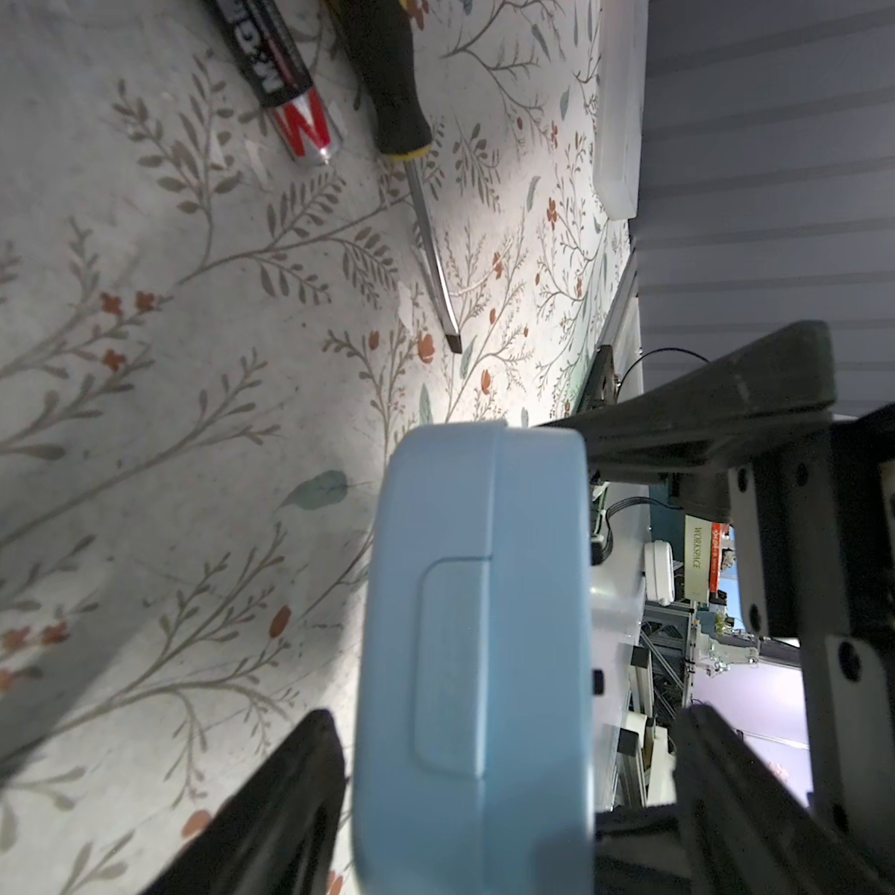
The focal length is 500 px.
Query: Is the small light-blue rounded-square plastic alarm @ (471,619) positioned less than 7cm from the arm's fingertips?
Result: yes
